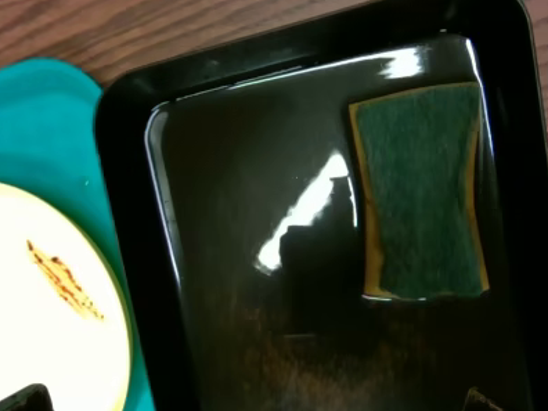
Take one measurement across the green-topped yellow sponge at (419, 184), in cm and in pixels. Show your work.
Real span ~ 9.3 cm
Endpoints: (414, 90), (427, 300)
Apparent span = sqrt((427 - 414)**2 + (300 - 90)**2) = 210 px
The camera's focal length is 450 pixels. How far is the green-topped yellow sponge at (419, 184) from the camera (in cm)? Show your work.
Depth = focal length * real span / apparent span = 450 * 9.3 / 210 = 19.9 cm
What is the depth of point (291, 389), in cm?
24.2
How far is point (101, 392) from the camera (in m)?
0.269
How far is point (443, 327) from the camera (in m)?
0.221
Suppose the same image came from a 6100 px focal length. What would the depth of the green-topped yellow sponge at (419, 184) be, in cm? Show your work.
Depth = focal length * real span / apparent span = 6100 * 9.3 / 210 = 270.1 cm
